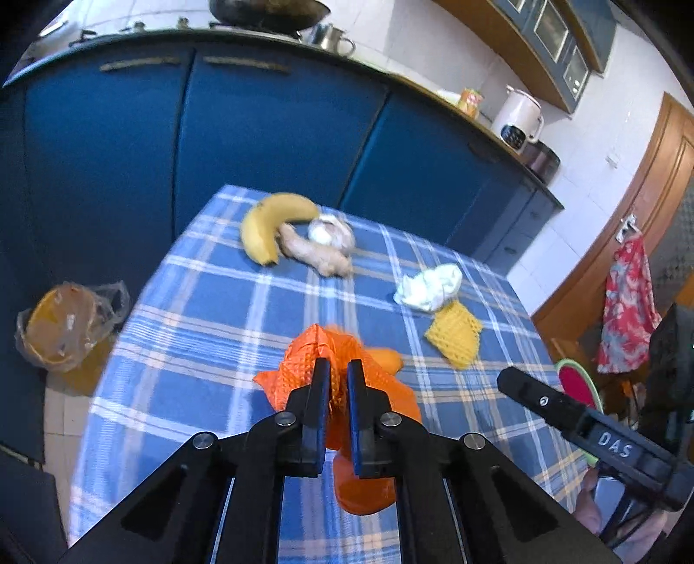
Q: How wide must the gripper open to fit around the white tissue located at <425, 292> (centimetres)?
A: Approximately 4.6 centimetres.
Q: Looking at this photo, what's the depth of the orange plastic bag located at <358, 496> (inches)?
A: I'd say 3.3 inches.
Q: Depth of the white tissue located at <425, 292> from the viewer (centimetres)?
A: Looks like 27.6 centimetres.
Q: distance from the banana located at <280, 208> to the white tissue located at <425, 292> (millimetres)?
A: Estimated: 187 millimetres.
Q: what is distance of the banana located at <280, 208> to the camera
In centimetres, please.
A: I'd estimate 29.1 centimetres.
